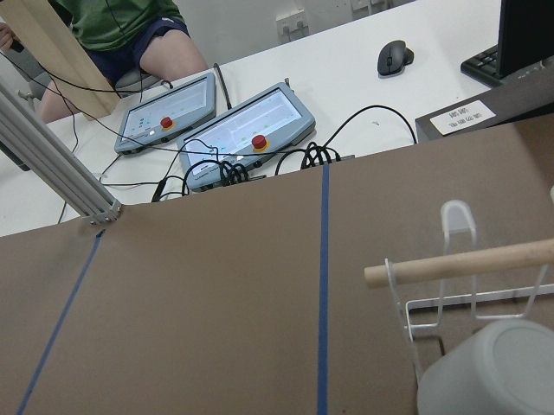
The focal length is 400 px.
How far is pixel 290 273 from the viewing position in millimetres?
489

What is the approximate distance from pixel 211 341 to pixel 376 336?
19.0 centimetres

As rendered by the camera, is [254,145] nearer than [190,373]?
No

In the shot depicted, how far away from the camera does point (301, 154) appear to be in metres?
0.799

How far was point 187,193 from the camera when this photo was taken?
84.9 centimetres

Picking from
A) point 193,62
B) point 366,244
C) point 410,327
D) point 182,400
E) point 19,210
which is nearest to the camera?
point 410,327

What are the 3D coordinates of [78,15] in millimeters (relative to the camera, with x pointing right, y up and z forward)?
(-728, 698, 1454)

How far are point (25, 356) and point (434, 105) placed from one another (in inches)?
31.02

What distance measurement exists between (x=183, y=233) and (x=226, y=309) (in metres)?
0.169

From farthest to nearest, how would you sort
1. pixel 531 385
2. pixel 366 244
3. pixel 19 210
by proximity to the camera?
pixel 19 210, pixel 366 244, pixel 531 385

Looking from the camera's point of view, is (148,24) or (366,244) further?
(148,24)

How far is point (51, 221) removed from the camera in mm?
995

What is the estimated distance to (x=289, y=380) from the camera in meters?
0.402

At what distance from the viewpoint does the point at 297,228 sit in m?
0.533

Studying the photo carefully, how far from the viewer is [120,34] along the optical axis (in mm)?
1457

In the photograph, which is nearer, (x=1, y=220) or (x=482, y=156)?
(x=482, y=156)

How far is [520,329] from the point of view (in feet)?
0.691

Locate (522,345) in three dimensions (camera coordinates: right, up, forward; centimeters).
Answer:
(12.6, -7.2, 20.5)

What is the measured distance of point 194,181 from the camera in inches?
32.42

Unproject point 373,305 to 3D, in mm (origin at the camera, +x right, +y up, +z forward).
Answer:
(100, -105, 421)

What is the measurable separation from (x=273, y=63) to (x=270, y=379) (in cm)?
90.7

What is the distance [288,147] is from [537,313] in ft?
1.809

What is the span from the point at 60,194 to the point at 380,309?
0.529 m
